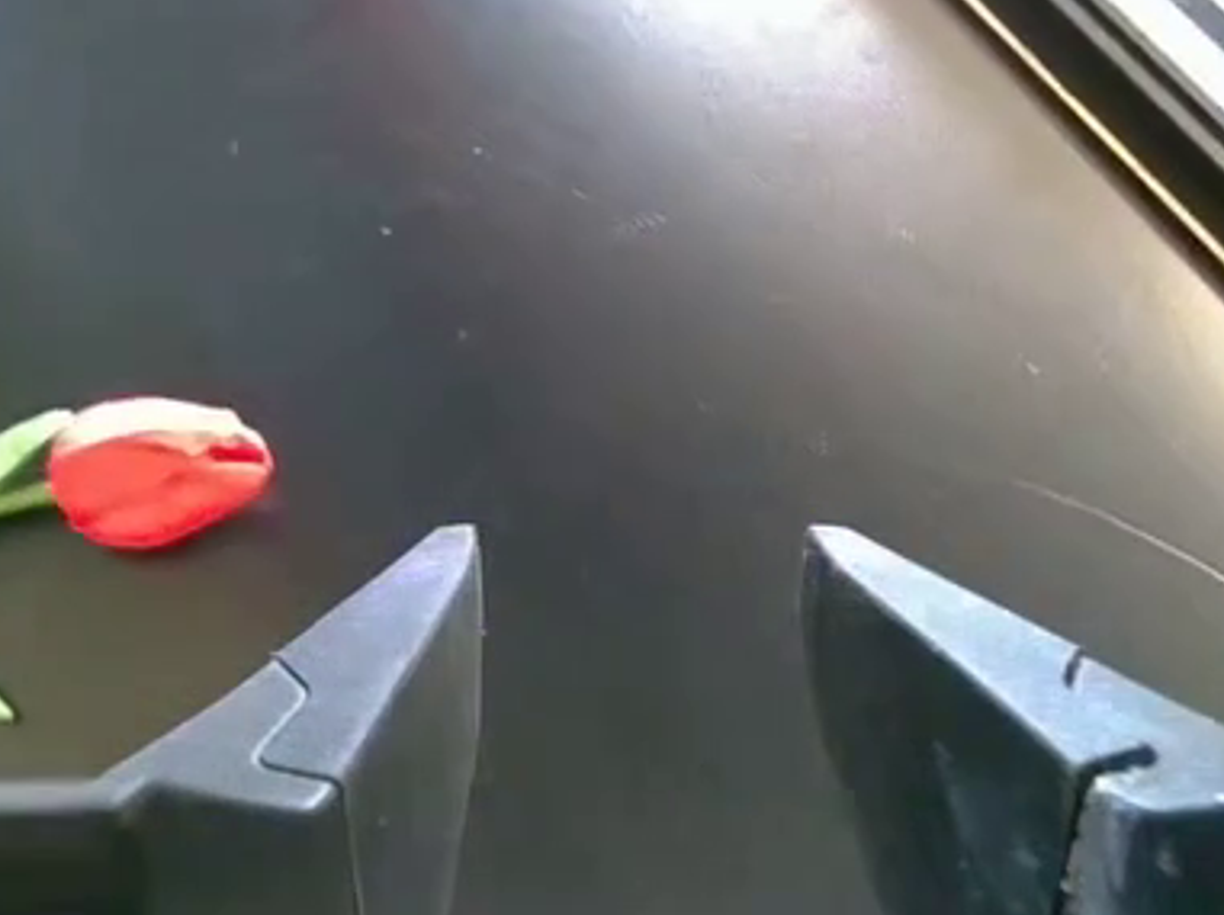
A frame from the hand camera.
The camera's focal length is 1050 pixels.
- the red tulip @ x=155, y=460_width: 3.3 cm
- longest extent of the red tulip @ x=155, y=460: 4.7 cm
